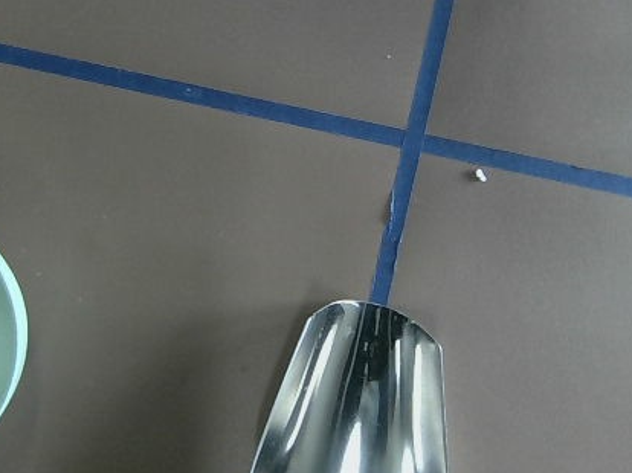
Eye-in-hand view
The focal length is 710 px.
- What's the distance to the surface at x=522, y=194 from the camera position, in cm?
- 38.1 centimetres
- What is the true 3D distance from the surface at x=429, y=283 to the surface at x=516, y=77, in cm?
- 11.9 centimetres
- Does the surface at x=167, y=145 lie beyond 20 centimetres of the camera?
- yes
